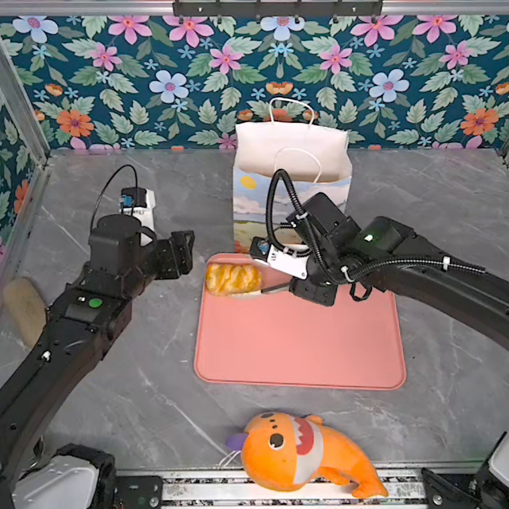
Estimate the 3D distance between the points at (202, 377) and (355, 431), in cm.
27.7
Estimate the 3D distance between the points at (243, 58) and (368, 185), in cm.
41.4
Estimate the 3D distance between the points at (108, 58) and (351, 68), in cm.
53.2
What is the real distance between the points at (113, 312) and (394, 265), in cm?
34.0
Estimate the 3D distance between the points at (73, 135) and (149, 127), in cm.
19.9
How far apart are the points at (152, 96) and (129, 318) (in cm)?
65.1
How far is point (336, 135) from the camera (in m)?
0.90
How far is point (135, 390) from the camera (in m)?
0.87
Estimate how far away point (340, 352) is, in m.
0.91
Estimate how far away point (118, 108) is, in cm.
117.4
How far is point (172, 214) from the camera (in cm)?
111.8
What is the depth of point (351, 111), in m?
1.17
